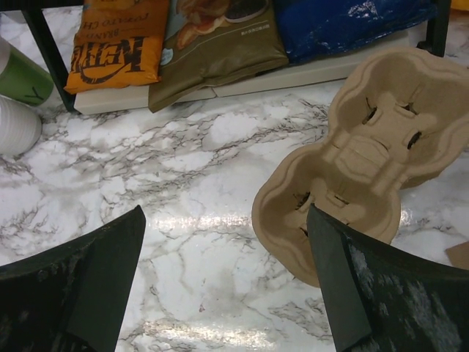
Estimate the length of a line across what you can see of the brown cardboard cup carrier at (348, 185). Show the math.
Physical size ≈ 21.4 cm
Opposite edges: (285, 266), (448, 60)
Size in the image = √((448 - 285)² + (266 - 60)²) = 263 px
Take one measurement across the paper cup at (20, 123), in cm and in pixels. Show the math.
Physical size ≈ 8.1 cm
Opposite edges: (20, 104), (20, 153)
Size in the image = 153 - 104 = 49 px
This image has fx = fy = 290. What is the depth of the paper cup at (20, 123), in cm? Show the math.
Distance = focal length × physical size / size in the image = 290 × 8.1 / 49 = 47.9 cm
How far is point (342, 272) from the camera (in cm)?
10.1
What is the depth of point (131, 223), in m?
0.131
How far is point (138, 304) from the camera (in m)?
0.362
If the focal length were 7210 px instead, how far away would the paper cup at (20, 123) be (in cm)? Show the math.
Distance = focal length × physical size / size in the image = 7210 × 8.1 / 49 = 1191.9 cm
